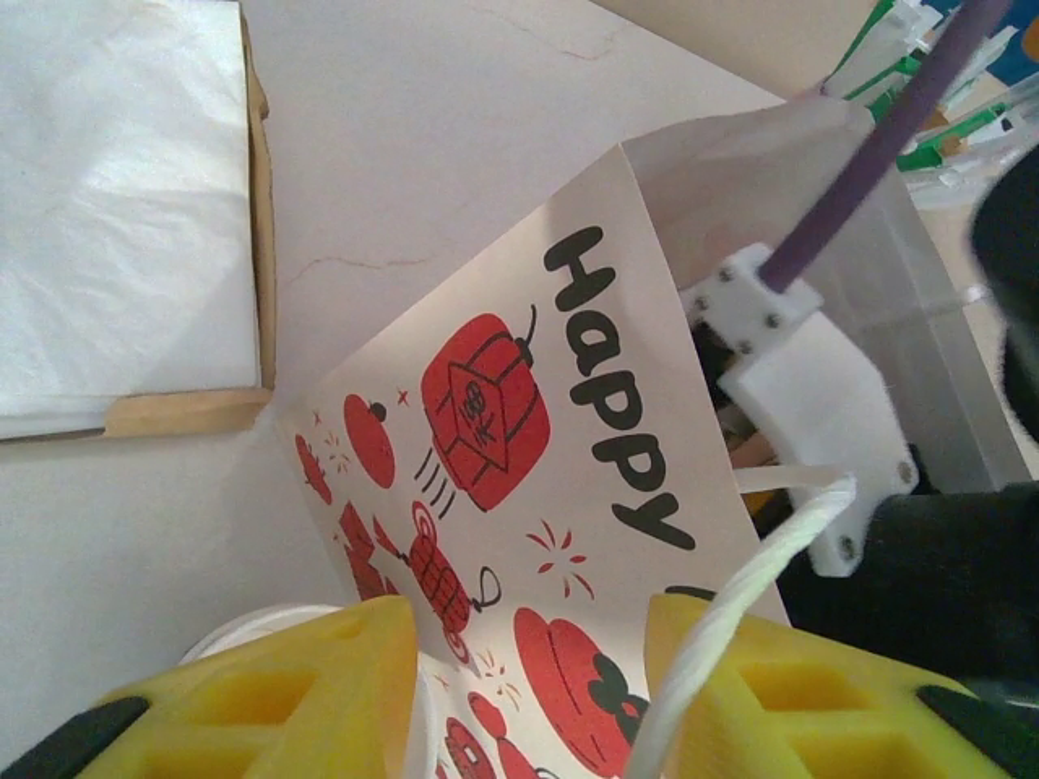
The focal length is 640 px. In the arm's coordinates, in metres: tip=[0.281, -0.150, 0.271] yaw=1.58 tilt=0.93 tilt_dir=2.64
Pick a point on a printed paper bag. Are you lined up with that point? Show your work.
Printed paper bag: pixel (513, 463)
Where the gripper would land, going straight down: (232, 609)
Error right in the image ~ 0.029 m
Error up in the image ~ 0.037 m
Image right, in the arm's axes = (cos(yaw), sin(yaw)) = (cos(1.58), sin(1.58)) = (-0.009, 1.000)
Image up, in the arm's axes = (-sin(yaw), cos(yaw)) = (-1.000, -0.009)
Move = error right * image right + error up * image up = 0.029 * (-0.009, 1.000) + 0.037 * (-1.000, -0.009) = (-0.037, 0.029) m
New position = tip + move = (0.281, -0.150) + (-0.037, 0.029) = (0.244, -0.121) m
Distance to move = sqrt((-0.037)**2 + 0.029**2) = 0.047 m
Lined up (within 0.02 m)? 0.047 >= 0.02, so no
